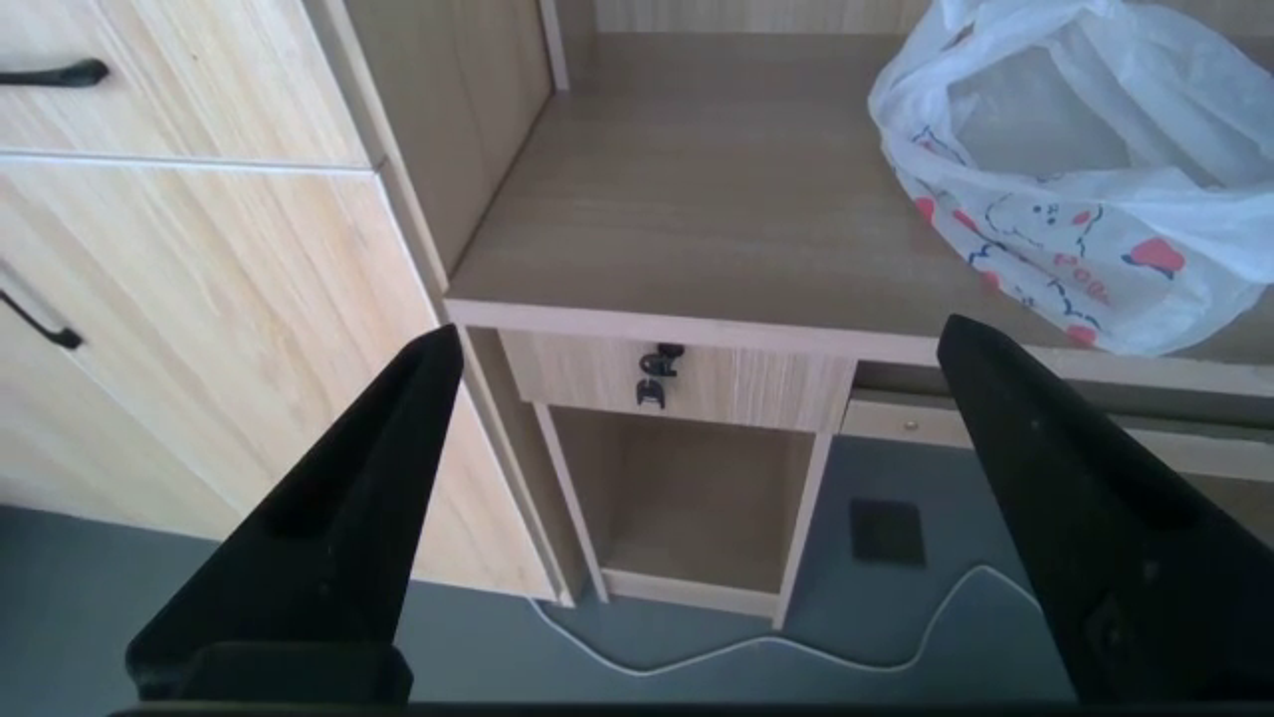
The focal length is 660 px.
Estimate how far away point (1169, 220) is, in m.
0.377
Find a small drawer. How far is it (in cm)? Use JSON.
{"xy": [745, 387], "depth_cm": 54.2}
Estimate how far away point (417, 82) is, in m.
0.439
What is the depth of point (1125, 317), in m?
0.403
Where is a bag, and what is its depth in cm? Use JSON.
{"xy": [1071, 112], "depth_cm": 55.2}
